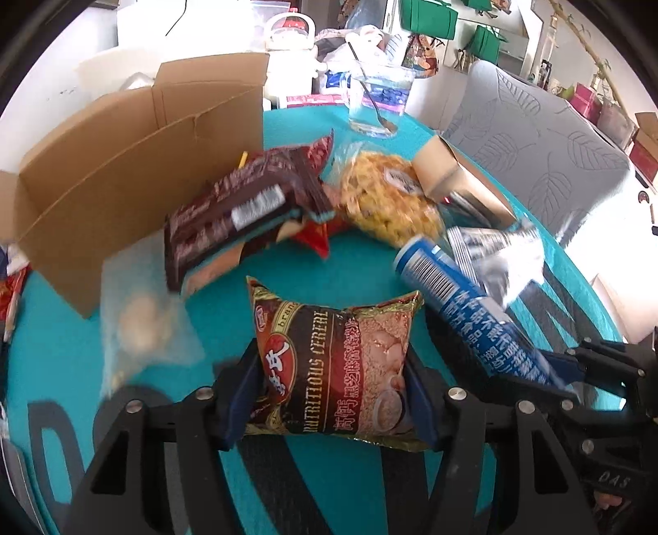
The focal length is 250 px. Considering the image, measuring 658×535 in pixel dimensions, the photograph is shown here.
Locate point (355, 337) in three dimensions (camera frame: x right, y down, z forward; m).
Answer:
(0.010, 0.026, 0.090)

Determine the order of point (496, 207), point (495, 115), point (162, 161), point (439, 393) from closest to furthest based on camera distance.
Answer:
point (439, 393) < point (162, 161) < point (496, 207) < point (495, 115)

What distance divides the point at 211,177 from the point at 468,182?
20.0 cm

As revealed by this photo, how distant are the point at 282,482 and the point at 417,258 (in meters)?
0.141

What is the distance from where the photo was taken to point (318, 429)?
0.264 feet

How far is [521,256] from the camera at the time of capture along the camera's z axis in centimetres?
14.2

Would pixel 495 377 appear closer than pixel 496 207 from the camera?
Yes

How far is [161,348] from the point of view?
10.7 centimetres

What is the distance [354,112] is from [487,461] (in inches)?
15.49

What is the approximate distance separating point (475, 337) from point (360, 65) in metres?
0.319

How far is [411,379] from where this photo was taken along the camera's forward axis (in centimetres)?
8.5

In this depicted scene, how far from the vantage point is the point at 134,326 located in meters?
0.097

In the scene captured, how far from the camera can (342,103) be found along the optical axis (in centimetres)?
39.6

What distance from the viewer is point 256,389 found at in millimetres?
89

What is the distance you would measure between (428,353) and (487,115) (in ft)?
1.850

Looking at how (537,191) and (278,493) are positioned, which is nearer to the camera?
(278,493)

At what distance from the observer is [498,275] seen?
14.2cm

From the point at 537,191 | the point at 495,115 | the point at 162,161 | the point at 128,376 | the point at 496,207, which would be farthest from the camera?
the point at 495,115

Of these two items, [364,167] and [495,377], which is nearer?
[495,377]

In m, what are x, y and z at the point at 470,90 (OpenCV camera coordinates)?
(0.333, -0.422, 0.419)

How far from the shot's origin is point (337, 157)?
0.574 ft

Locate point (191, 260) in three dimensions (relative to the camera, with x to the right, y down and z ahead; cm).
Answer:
(-7.0, -0.4, 11.6)

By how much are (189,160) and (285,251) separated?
10.2cm
